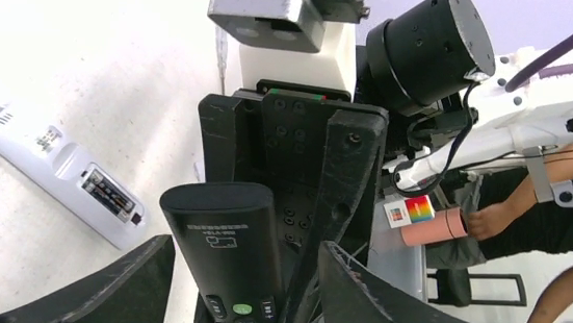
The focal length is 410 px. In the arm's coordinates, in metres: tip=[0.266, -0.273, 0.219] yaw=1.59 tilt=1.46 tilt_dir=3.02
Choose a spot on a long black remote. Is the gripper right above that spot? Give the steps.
Long black remote: pixel (222, 222)
Going straight down, the gripper lands at: (244, 247)
Gap right in the image ≈ -0.014 m
Gap up in the image ≈ 0.004 m
Image right, in the arm's axes = (cos(yaw), sin(yaw)) = (cos(1.59), sin(1.59)) = (-0.019, 1.000)
Image up, in the arm's axes = (-sin(yaw), cos(yaw)) = (-1.000, -0.019)
Move = gap right * image right + gap up * image up = -0.014 * (-0.019, 1.000) + 0.004 * (-1.000, -0.019) = (-0.004, -0.014) m
New position = tip + move = (0.266, -0.273) + (-0.004, -0.014) = (0.262, -0.287) m
Distance to move = sqrt((-0.004)^2 + (-0.014)^2) = 0.015 m
Lined up (within 0.02 m)? 0.015 < 0.02, so yes
